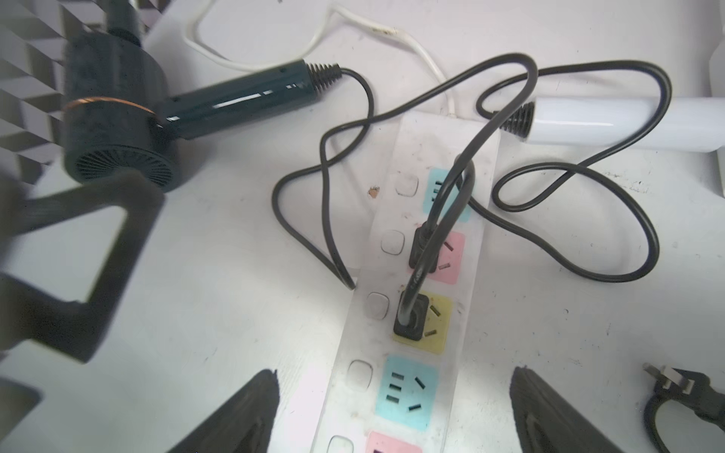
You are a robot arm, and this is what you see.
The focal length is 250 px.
how far away is the power strip near (431, 144) from the camera in this shot Answer: The camera is separated from the power strip near (431, 144) by 7.7 inches.
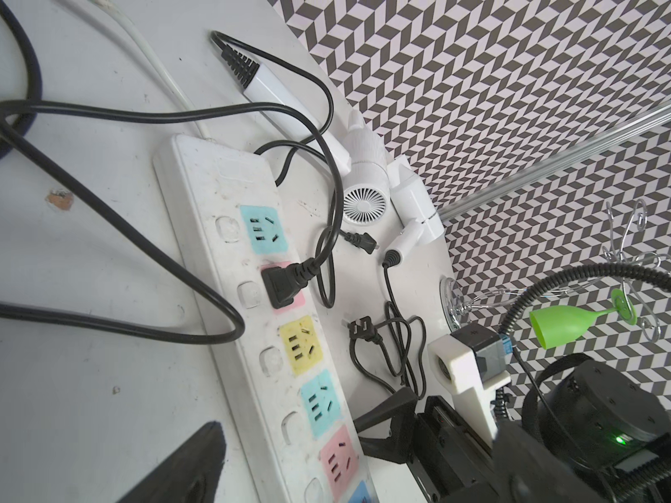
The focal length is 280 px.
how far away is the power strip near (200, 182) from the camera in this shot Answer: The camera is separated from the power strip near (200, 182) by 7.4 inches.
